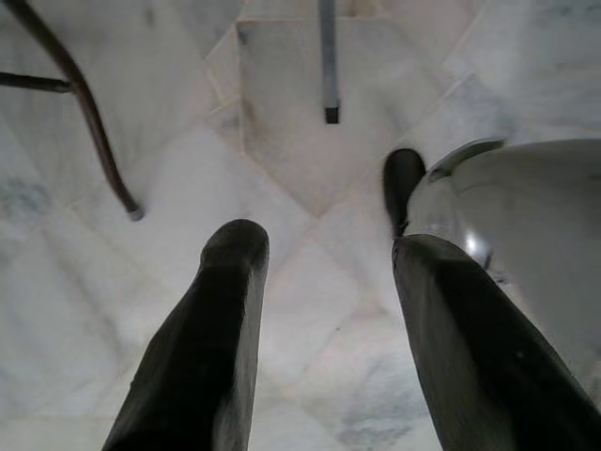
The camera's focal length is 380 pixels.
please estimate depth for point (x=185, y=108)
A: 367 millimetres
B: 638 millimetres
B
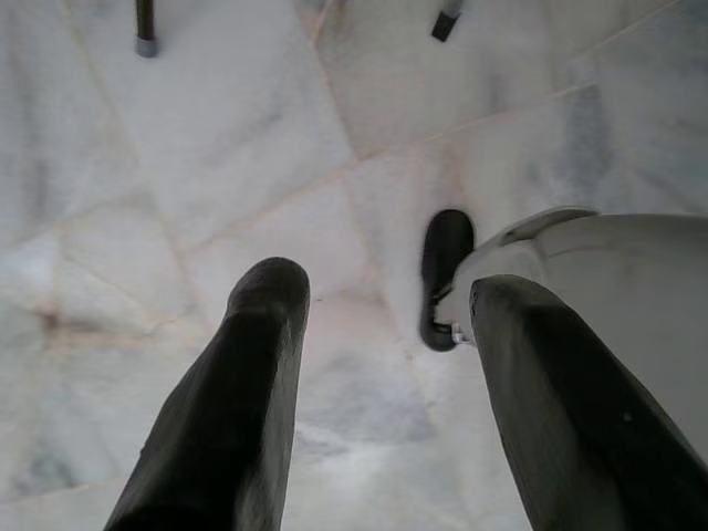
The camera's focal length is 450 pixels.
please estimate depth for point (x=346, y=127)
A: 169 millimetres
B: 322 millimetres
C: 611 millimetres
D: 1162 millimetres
C
